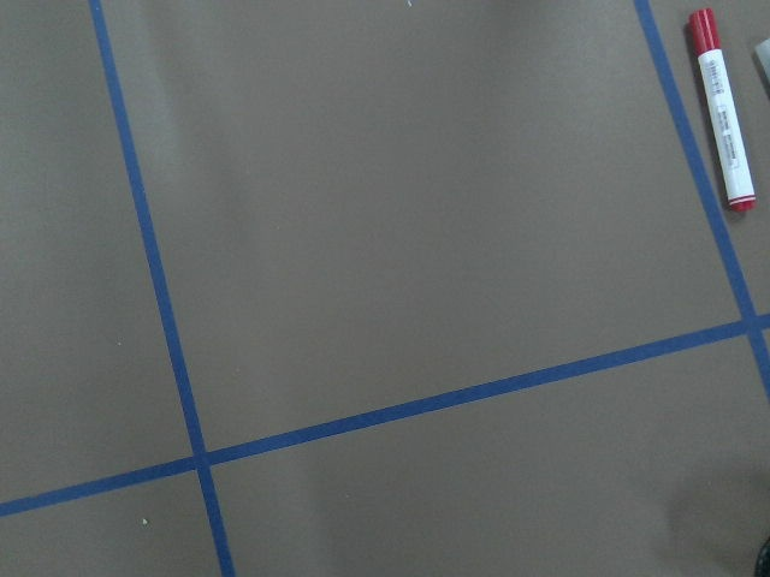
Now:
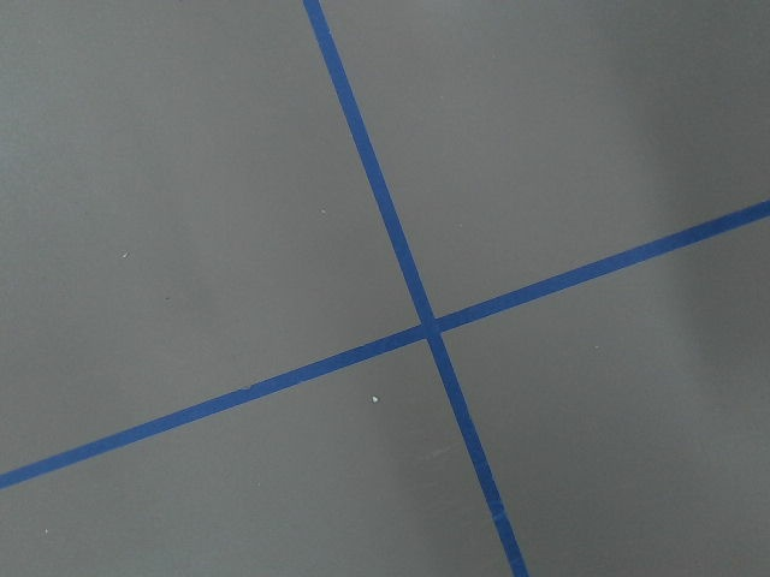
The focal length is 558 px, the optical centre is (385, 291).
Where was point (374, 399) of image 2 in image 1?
[144, 522]
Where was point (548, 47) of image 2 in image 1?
[326, 220]
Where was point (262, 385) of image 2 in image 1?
[47, 496]
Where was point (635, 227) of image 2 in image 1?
[390, 387]
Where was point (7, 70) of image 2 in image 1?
out of view
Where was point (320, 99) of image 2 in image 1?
[129, 244]
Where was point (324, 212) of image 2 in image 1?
[120, 343]
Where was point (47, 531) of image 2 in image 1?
out of view
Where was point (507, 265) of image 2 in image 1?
[274, 409]
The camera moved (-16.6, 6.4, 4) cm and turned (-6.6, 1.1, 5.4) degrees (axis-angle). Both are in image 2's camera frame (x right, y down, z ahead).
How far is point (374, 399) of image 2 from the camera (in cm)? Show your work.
In image 1: (144, 522)
Lens distortion: small
Corrected for the turn = (144, 522) rotated by (6.6, -1.1, -5.4) degrees = (161, 472)
Disparity in x = 161 - 374 = -213 px
Pixels from centre = 161 - 385 = -224 px
Depth = (focal length * move right - pixels from centre * move ahead) / disparity = (558 * (-16.6) - (-224) * 4) / (-213) = (-9262.8 - (-896)) / (-213) = -8366.8 / (-213) = 39.3 cm
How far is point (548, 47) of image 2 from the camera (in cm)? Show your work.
In image 1: (326, 220)
Lens distortion: small
Corrected for the turn = (326, 220) rotated by (6.6, -1.1, -5.4) degrees = (304, 160)
Disparity in x = 304 - 548 = -244 px
Pixels from centre = 304 - 385 = -81 px
Depth = (focal length * move right - pixels from centre * move ahead) / disparity = (558 * (-16.6) - (-81) * 4) / (-244) = (-9262.8 - (-324)) / (-244) = -8938.8 / (-244) = 36.6 cm
